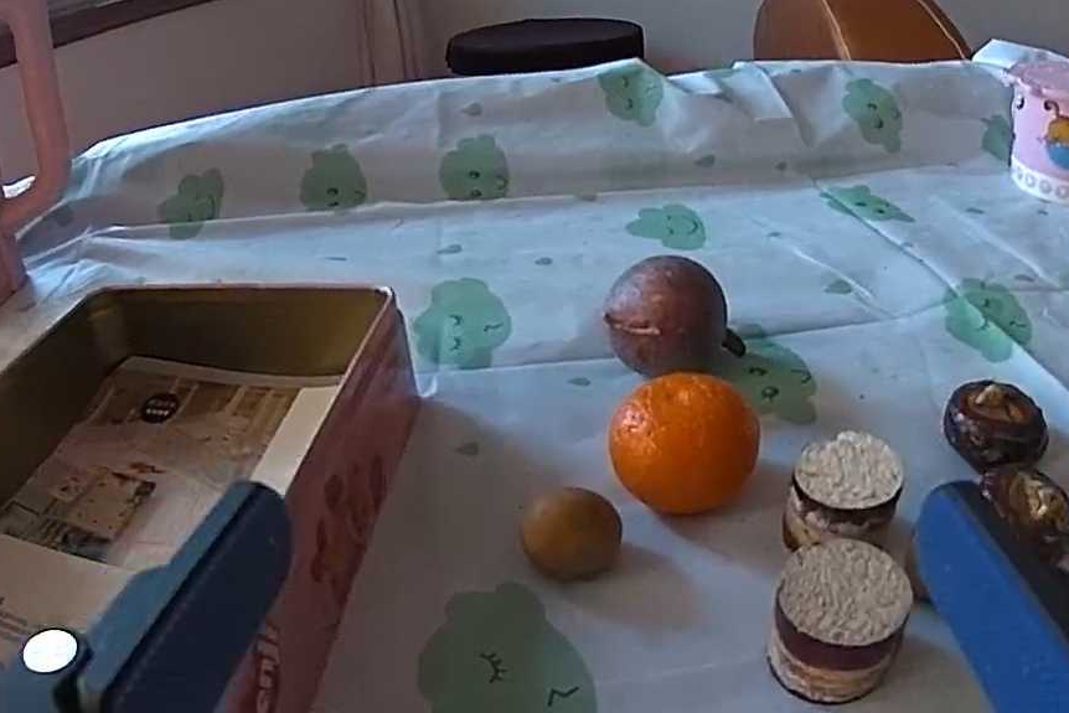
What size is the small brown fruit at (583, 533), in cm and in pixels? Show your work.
Physical size: about 2.8 cm
Endpoints: (520, 533), (621, 533)
Size in the image = 621 - 520 = 101 px
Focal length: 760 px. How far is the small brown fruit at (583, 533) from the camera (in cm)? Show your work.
Depth = focal length * physical size / size in the image = 760 * 2.8 / 101 = 21.1 cm
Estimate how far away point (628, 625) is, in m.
0.187
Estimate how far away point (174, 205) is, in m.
0.437
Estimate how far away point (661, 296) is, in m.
0.274
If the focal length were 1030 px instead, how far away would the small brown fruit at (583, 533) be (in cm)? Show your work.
Depth = focal length * physical size / size in the image = 1030 * 2.8 / 101 = 28.6 cm
